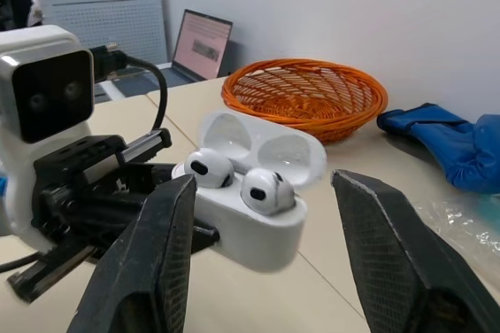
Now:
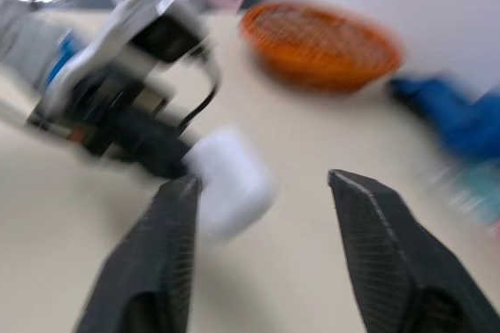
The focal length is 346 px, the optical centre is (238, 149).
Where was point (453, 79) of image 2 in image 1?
[441, 106]
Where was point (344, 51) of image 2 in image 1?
[329, 96]
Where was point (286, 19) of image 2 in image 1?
[267, 75]
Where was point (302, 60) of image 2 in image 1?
[288, 118]
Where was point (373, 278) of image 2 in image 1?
on the gripper
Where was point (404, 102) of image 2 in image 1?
[399, 137]
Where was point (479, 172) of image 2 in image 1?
[491, 202]
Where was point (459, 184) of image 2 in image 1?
[474, 220]
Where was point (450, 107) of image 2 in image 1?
[445, 139]
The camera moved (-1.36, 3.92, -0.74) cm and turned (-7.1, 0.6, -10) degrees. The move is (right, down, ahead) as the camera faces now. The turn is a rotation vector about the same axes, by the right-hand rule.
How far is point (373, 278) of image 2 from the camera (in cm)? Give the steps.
Same point in image 1: it moves with the camera, so can't triangulate
Depth ≈ 7.1 cm
